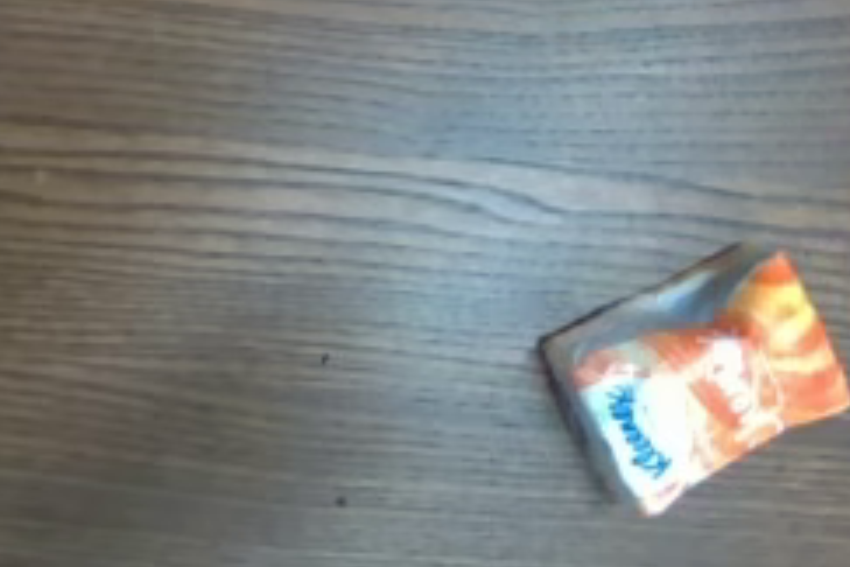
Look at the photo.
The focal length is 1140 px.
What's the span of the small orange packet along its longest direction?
7.6 centimeters.
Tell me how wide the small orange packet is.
5.3 centimeters.
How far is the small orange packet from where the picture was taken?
31.7 centimeters.
